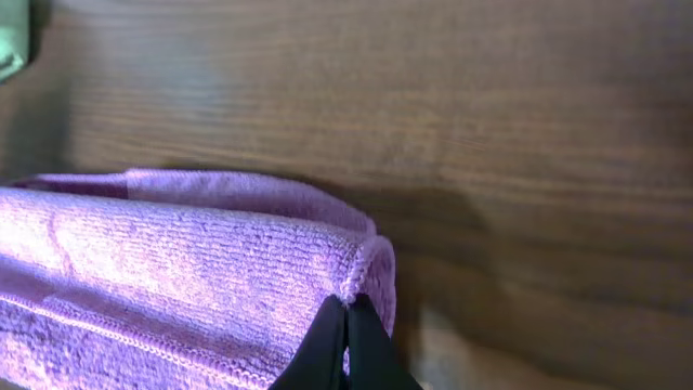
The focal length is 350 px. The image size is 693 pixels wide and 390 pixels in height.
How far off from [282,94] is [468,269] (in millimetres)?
133

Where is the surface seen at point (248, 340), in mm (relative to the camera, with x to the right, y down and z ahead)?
(-34, 53, 127)

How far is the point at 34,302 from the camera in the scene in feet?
0.593

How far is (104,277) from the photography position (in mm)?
165

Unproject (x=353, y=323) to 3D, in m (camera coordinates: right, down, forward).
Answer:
(0.002, 0.028, 0.075)

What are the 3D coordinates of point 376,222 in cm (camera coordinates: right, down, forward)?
(1.4, 1.3, 15.4)

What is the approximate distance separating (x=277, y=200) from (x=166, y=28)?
0.190 metres

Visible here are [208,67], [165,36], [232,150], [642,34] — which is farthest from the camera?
[165,36]

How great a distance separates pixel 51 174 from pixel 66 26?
0.178 m

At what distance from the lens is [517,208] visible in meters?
0.136

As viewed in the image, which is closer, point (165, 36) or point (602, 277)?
point (602, 277)

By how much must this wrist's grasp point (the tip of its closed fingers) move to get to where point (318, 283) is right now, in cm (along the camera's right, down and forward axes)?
(-0.7, -0.7, 1.5)

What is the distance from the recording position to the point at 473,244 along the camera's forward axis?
0.137 m

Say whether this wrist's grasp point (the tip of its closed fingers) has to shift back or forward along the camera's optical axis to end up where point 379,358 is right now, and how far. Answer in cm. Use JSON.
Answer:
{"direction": "back", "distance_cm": 3.4}

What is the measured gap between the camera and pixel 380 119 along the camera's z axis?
170mm

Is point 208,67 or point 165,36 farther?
point 165,36

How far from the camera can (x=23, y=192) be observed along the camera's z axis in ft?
0.667

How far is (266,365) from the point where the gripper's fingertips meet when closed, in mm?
45

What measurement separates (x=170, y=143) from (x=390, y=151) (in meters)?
0.140

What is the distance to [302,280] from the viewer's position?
4.48 inches

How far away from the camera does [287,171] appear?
0.588 ft

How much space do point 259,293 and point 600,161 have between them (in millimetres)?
135

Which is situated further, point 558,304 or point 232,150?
point 232,150

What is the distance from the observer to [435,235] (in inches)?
5.65

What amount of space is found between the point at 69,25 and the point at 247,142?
0.857 feet

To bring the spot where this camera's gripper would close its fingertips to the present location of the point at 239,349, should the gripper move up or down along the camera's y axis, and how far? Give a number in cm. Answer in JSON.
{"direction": "down", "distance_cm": 2.2}

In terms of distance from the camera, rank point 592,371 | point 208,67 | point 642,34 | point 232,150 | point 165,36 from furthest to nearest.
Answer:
point 165,36 → point 208,67 → point 232,150 → point 642,34 → point 592,371
